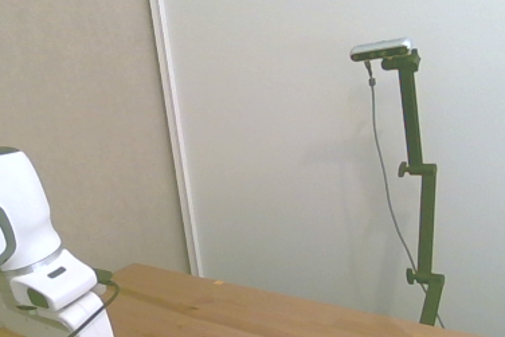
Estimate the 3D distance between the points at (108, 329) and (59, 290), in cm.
7.6
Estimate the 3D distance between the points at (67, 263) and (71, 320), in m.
0.072
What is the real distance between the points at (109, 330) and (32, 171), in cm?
20.3
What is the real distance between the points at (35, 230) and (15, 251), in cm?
3.7
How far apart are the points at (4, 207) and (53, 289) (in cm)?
10.3
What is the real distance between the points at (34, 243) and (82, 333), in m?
0.115
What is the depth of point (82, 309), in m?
0.592
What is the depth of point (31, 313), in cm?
65.8
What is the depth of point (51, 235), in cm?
61.8
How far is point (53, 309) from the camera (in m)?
0.580
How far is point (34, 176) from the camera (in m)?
0.597
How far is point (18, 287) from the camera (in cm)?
59.6
